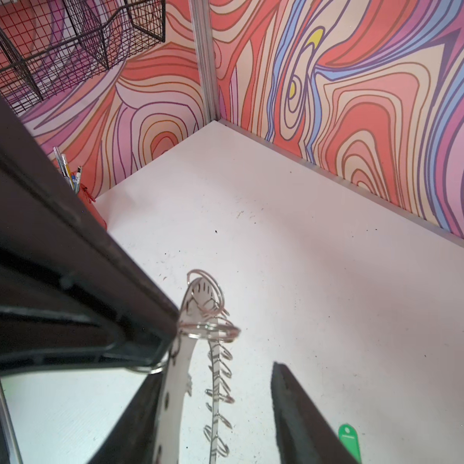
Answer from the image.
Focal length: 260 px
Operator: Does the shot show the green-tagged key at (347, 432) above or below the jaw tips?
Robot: Below
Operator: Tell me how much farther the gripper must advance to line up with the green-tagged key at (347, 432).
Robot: 129 millimetres
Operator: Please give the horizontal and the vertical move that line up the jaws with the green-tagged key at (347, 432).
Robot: Right by 165 millimetres, down by 275 millimetres
